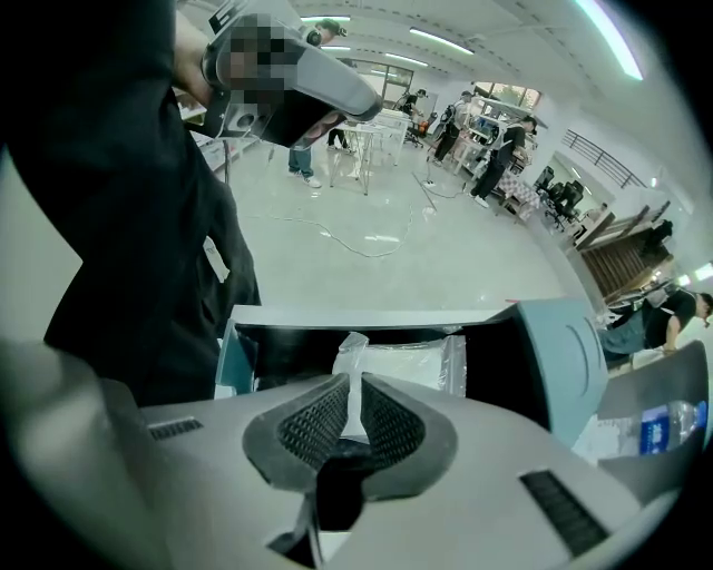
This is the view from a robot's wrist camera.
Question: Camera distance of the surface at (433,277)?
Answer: About 49.6 in from the camera.

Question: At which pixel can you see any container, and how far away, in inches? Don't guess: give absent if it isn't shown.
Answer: (284,352), 4.6 in

